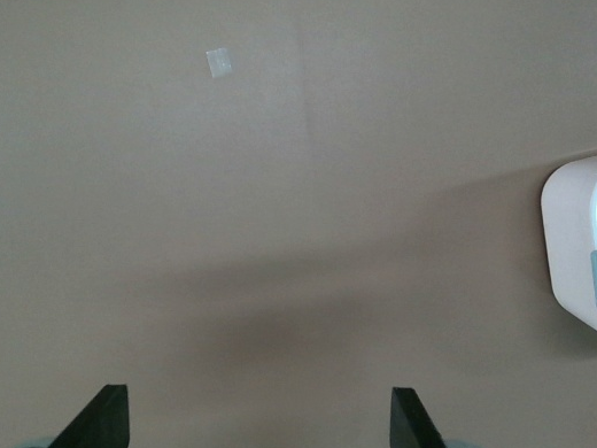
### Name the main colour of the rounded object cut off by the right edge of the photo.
White

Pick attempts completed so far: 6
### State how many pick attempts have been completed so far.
6 pick attempts have been completed so far.

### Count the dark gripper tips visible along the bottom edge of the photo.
There are two dark gripper tips.

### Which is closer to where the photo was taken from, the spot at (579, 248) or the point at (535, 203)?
the spot at (579, 248)

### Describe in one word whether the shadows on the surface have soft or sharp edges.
Soft

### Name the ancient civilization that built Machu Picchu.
The Inca

